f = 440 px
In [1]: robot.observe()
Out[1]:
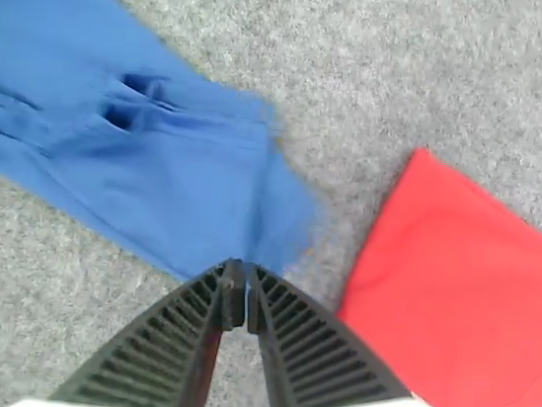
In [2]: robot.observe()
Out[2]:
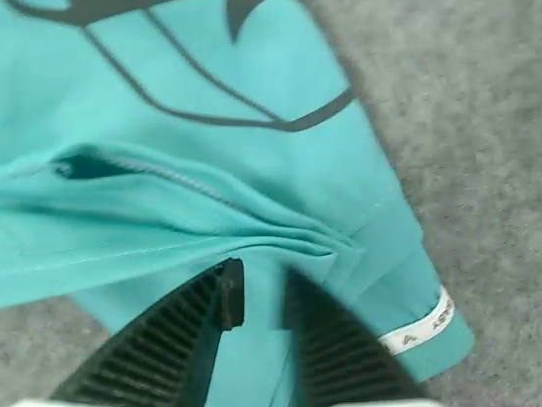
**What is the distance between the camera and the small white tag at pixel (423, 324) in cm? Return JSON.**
{"estimate_cm": 17.4}

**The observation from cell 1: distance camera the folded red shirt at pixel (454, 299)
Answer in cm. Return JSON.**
{"estimate_cm": 29.1}

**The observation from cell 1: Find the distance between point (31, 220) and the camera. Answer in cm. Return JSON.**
{"estimate_cm": 25.1}

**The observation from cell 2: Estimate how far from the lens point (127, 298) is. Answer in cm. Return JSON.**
{"estimate_cm": 16.8}

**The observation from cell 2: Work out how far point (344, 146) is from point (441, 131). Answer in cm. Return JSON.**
{"estimate_cm": 4.1}

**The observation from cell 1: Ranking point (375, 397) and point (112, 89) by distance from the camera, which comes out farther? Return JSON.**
{"estimate": "point (112, 89)"}

